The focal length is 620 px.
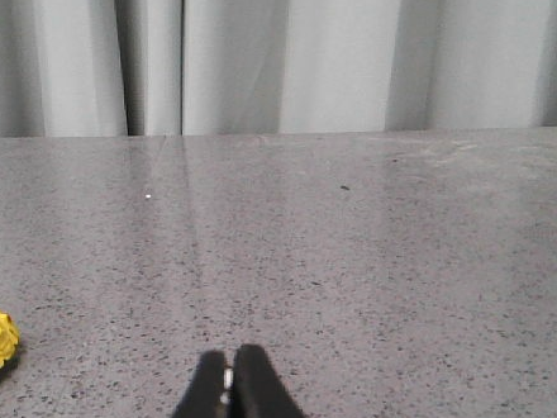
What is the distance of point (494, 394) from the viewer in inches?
10.61

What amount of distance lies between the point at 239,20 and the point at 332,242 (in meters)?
0.323

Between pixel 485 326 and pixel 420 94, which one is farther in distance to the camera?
pixel 420 94

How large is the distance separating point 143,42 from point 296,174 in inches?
9.15

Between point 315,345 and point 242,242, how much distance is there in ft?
0.420

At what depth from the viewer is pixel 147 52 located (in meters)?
0.652

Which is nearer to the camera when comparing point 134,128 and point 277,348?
point 277,348

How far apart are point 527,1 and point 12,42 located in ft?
1.773

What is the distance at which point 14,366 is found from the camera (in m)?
0.280

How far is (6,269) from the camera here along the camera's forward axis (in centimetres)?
37.3

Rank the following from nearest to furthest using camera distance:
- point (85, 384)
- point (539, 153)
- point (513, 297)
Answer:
1. point (85, 384)
2. point (513, 297)
3. point (539, 153)

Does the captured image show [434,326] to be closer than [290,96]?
Yes

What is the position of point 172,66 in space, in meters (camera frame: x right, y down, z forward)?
(-0.112, -0.150, 0.656)

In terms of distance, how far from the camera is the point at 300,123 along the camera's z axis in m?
0.709

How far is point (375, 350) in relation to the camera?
0.298m

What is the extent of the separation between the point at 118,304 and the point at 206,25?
386 millimetres

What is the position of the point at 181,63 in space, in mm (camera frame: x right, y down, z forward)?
(-103, -154, 662)

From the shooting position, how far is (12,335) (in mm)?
285

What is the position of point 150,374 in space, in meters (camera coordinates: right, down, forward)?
(-0.058, 0.074, 0.276)

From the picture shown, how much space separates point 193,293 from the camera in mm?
347

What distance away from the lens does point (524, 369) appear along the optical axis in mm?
287

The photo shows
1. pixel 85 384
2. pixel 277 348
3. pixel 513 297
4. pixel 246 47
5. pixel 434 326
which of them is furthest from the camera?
pixel 246 47

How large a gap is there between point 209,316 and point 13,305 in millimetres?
109
